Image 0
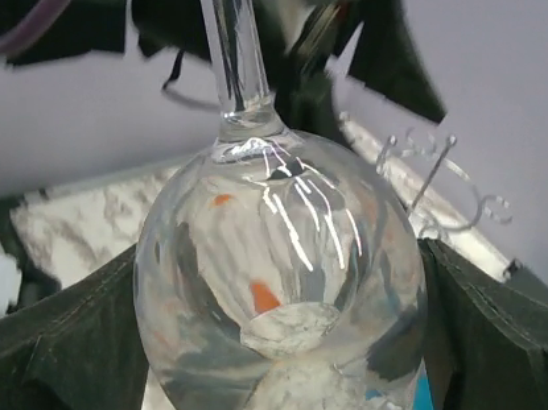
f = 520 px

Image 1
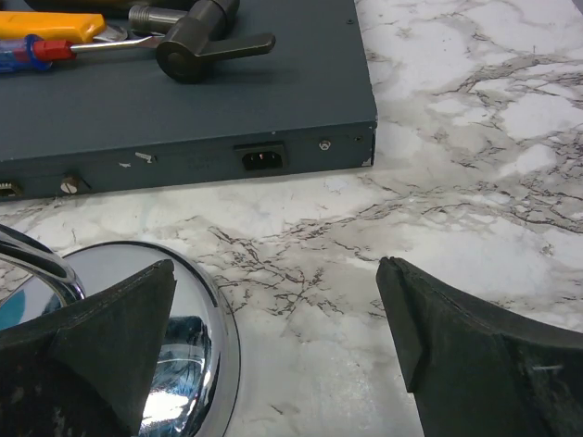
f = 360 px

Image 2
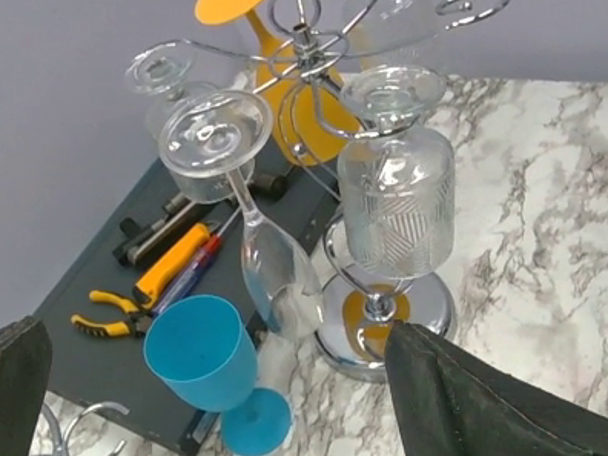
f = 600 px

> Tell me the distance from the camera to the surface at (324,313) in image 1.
19.7cm.
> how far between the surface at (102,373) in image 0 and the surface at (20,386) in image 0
2.8cm.
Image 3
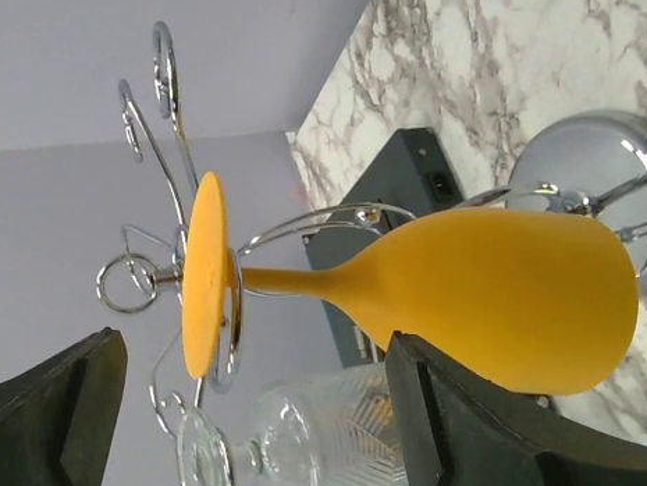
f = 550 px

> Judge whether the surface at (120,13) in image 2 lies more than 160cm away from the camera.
No.
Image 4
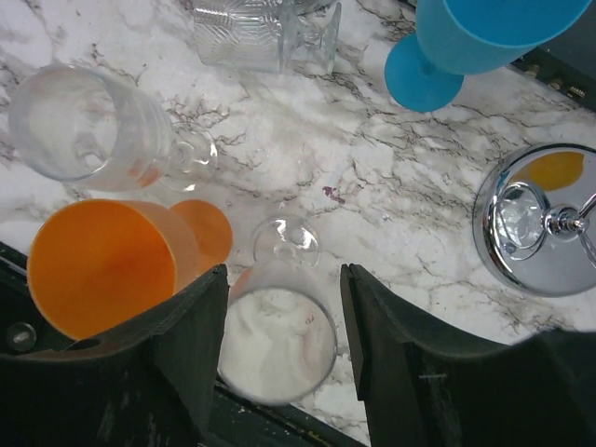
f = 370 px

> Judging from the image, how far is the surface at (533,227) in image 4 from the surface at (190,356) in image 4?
34.4cm.
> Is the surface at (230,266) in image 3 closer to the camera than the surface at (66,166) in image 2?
Yes.
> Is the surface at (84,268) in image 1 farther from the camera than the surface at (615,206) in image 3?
No.
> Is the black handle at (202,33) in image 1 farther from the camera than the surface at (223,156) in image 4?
No.
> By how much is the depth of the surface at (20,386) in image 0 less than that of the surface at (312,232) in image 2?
64.4cm.
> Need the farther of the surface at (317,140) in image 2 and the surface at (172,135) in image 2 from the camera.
The surface at (317,140) in image 2.
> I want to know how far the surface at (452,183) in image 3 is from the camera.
56.6cm.
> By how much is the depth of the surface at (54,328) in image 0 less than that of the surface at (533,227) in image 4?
24.7cm.
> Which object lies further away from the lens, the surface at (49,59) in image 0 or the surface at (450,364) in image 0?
The surface at (49,59) in image 0.
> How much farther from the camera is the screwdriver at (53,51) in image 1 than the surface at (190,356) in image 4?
16.3cm.
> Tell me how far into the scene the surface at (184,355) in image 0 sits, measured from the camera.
10.4cm.
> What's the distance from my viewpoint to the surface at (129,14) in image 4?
34.8cm.
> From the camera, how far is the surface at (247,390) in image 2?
50.5cm.
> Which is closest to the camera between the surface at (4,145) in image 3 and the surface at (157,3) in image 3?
The surface at (157,3) in image 3.
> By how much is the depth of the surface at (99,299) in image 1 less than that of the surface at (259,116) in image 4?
25.2cm.
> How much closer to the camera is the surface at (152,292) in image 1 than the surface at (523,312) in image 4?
23.4cm.
